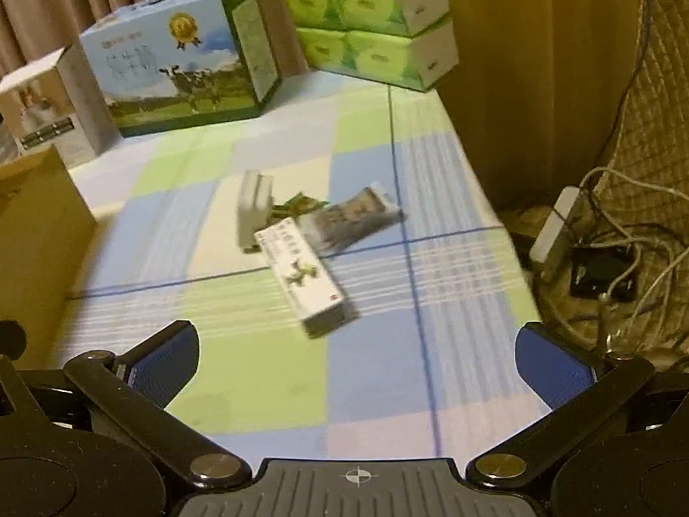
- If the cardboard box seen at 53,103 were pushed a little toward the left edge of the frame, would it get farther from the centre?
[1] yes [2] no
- [1]
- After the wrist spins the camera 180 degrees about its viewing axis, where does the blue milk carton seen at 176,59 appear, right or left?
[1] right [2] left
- [1]
